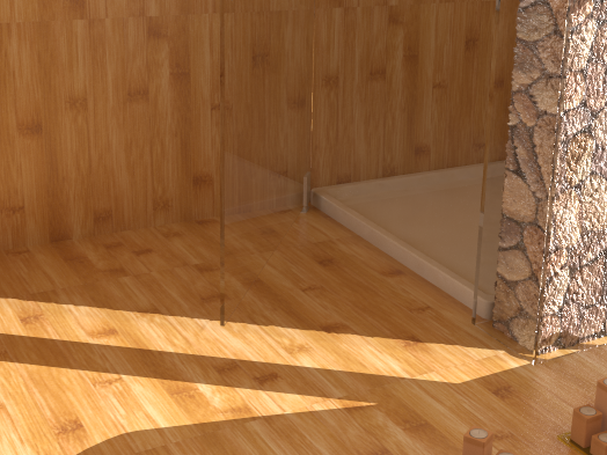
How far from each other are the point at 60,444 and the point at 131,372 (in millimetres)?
303

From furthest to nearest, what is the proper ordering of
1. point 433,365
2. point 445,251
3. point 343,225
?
point 343,225
point 445,251
point 433,365

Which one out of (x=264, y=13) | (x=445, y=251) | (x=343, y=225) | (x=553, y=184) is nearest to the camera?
(x=553, y=184)

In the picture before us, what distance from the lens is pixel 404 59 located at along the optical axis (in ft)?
11.4

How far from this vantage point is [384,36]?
3.41 meters

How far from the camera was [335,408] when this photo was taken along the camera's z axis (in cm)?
225

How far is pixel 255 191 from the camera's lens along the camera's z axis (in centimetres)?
272

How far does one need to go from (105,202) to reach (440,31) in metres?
1.27

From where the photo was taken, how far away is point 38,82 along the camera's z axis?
9.65 feet

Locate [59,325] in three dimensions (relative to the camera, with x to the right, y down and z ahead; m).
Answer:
(-0.60, 0.24, 2.61)

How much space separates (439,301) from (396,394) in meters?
0.51

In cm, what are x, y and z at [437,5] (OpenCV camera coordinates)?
(46, -76, 347)

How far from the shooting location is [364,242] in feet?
10.4

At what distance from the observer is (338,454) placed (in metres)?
2.09

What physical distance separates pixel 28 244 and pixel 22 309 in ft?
1.43

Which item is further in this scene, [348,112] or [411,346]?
[348,112]

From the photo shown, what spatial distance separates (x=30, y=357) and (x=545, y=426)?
118 centimetres

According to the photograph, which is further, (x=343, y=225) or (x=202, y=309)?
(x=343, y=225)

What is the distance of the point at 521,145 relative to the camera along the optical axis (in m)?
2.34

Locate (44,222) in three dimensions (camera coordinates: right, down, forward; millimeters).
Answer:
(-753, -17, 3090)

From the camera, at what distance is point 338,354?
248 centimetres

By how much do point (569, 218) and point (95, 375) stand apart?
113 centimetres

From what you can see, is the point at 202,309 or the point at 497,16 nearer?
the point at 497,16
